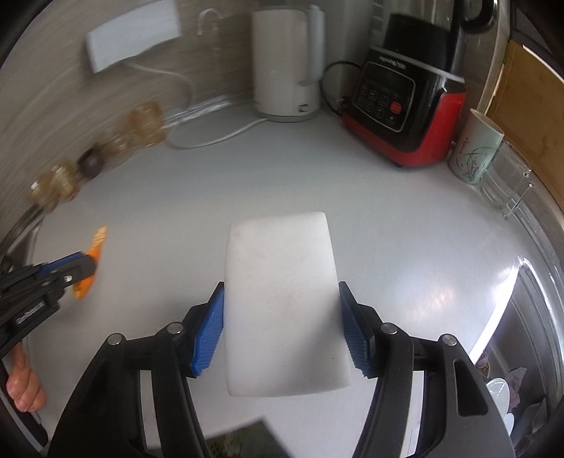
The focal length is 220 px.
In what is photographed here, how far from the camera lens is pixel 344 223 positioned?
0.261m

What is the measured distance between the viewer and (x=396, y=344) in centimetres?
6.3

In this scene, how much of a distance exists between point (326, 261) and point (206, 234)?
0.612 ft

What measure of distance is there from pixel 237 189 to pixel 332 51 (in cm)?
36.2

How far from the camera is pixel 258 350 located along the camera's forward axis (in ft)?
0.306

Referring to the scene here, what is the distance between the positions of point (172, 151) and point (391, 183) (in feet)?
1.335

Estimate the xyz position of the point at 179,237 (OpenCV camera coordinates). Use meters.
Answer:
(-0.130, 0.007, 0.256)

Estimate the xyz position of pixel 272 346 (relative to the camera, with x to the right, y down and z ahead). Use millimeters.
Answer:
(-4, 55, 94)

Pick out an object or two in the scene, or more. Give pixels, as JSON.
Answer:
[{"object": "painted cup", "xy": [474, 152]}]

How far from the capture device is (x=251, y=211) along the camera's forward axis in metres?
0.276

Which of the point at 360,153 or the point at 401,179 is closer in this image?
the point at 401,179

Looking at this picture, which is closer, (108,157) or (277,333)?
(277,333)

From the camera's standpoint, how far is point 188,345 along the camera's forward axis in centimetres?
6.7

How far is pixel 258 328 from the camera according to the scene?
3.86 inches

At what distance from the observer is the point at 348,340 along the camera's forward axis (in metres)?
0.088

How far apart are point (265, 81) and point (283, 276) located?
406 millimetres

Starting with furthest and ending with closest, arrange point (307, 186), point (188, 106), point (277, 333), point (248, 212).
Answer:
point (188, 106) → point (307, 186) → point (248, 212) → point (277, 333)

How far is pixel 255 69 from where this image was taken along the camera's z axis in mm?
356
